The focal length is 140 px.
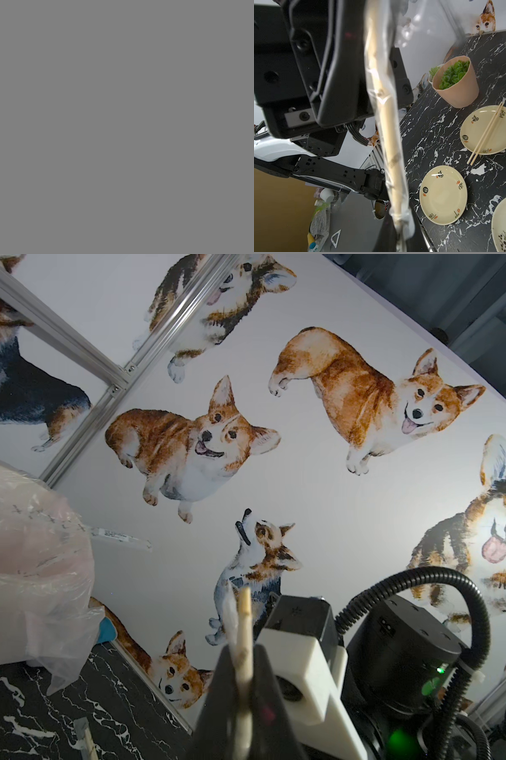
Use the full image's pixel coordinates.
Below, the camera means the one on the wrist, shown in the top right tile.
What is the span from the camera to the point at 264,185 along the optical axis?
86.1 cm

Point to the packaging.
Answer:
(388, 82)

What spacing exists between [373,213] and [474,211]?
399 millimetres

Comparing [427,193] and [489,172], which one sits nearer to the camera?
[489,172]

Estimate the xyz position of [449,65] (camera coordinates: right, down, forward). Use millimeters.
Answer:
(252, -202, 476)

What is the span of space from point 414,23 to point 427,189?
66.7 cm

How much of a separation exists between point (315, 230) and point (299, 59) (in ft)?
2.870

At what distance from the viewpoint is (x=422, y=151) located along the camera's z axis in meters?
0.533

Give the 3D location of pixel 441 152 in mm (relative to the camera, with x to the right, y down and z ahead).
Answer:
(213, 88, 462)

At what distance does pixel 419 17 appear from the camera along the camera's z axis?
2.086 ft

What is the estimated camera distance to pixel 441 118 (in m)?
0.537

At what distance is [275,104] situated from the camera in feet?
0.311

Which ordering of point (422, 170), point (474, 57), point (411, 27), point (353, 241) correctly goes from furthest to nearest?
point (411, 27)
point (353, 241)
point (474, 57)
point (422, 170)

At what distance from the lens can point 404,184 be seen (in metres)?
0.069

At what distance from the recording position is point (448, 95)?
1.430 feet

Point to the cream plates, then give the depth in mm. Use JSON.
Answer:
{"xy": [443, 194], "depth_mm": 384}

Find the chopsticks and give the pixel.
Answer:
(392, 157)

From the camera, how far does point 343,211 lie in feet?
2.521

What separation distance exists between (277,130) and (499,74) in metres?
0.588

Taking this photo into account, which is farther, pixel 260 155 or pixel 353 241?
pixel 353 241
